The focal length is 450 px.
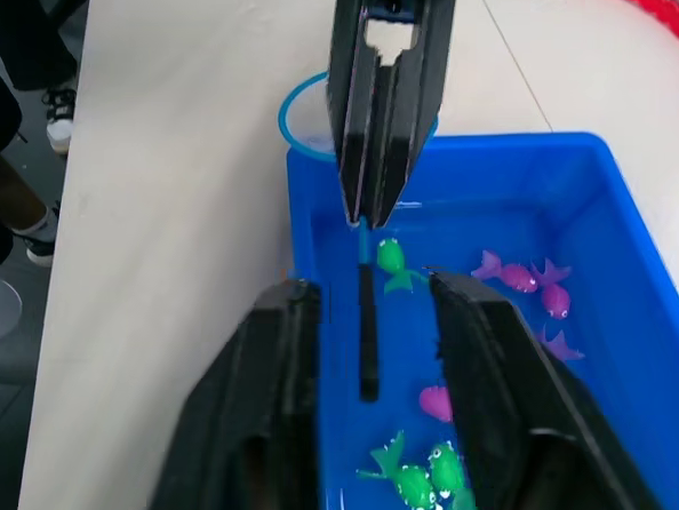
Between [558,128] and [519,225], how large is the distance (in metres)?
0.120

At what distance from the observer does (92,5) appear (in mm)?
406

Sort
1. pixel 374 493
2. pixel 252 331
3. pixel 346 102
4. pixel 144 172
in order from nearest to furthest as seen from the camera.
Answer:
1. pixel 252 331
2. pixel 346 102
3. pixel 374 493
4. pixel 144 172

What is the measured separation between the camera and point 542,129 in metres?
0.357

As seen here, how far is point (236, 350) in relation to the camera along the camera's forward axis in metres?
0.070

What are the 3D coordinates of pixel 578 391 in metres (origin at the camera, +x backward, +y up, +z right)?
(-0.063, -0.019, 0.034)

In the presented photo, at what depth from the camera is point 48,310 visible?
26.7cm

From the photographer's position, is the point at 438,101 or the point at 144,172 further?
the point at 144,172

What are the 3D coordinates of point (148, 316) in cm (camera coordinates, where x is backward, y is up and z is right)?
(-27.3, -3.7, -11.6)

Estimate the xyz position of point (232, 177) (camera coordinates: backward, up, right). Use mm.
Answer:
(-322, 56, -77)

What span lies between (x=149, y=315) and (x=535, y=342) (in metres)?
0.252

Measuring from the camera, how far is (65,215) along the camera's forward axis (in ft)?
0.993

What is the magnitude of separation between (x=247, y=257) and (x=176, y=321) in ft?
0.190

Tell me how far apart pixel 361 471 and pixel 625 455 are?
0.183 metres

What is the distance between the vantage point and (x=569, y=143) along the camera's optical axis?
0.838 ft

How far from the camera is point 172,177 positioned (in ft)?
1.056

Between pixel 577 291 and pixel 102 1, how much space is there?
1.532 feet

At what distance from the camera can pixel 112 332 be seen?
10.54 inches

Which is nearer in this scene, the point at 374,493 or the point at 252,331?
the point at 252,331

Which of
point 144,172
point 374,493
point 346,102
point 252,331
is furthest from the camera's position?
point 144,172

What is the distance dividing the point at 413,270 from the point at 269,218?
0.337 feet

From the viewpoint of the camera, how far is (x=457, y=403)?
8.2cm
